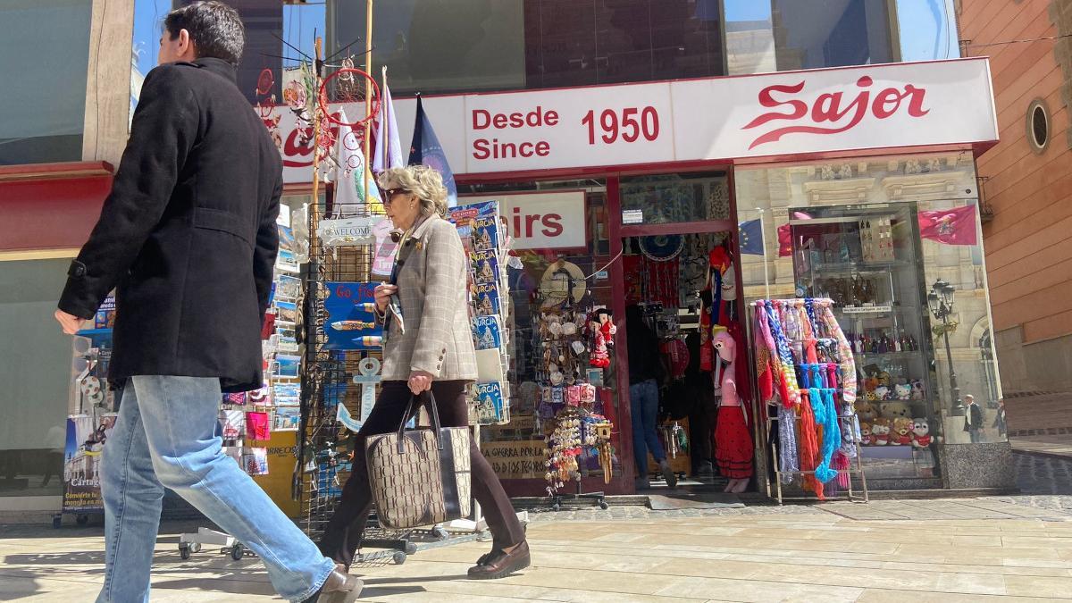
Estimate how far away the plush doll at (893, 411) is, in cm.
662.9
